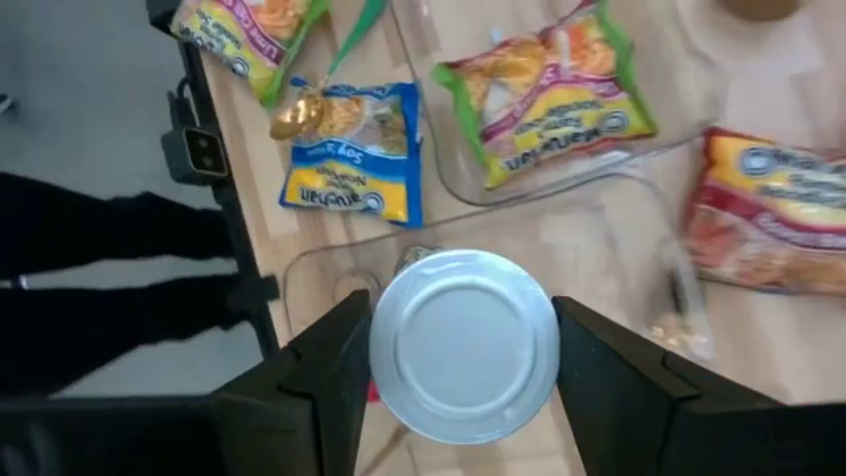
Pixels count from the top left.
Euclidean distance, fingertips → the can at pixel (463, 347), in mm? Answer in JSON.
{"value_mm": 15}
